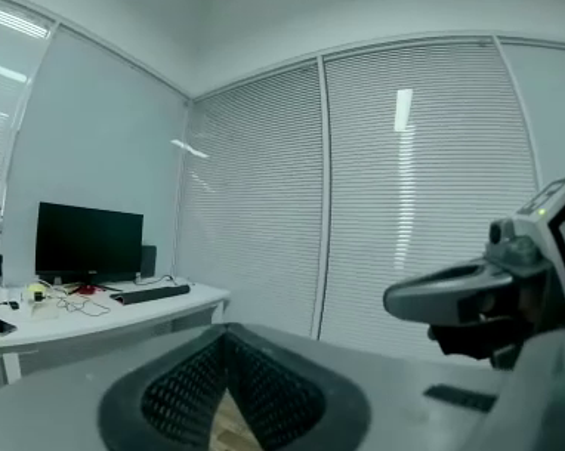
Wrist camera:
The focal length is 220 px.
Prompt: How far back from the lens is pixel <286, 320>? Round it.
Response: approximately 1.09 m

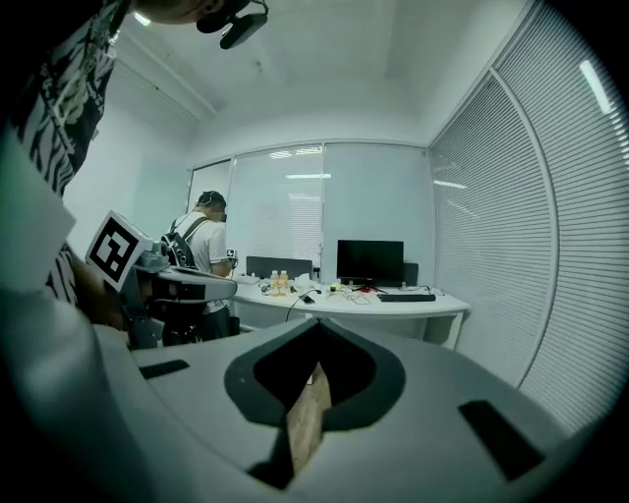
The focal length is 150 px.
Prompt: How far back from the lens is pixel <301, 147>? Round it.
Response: approximately 1.63 m

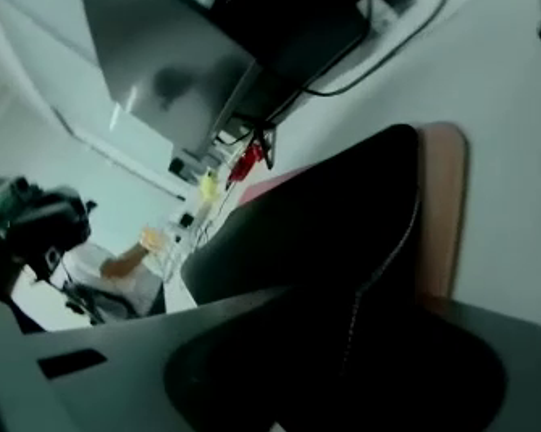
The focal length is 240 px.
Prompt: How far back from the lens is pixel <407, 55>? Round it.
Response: approximately 0.19 m

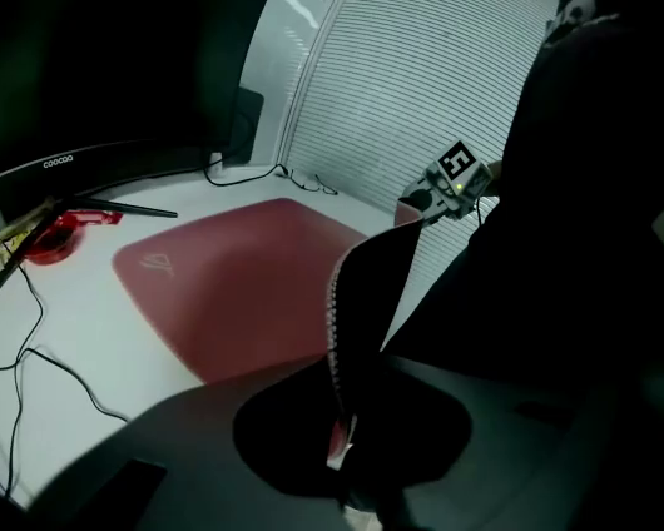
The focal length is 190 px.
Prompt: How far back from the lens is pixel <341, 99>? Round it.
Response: approximately 0.59 m

